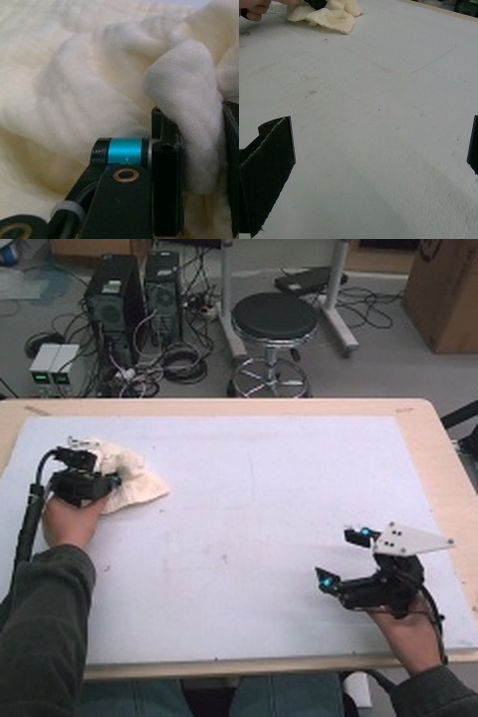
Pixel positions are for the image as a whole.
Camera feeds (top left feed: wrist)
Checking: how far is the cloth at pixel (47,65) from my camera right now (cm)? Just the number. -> 13.3
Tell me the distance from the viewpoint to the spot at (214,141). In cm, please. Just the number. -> 9.0
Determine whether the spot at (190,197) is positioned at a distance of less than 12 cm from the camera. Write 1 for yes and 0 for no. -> 1
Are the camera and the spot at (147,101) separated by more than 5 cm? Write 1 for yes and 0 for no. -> 1
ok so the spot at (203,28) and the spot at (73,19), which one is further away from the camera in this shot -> spot at (73,19)
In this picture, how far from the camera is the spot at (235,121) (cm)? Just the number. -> 8.6
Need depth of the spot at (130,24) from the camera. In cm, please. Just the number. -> 13.6
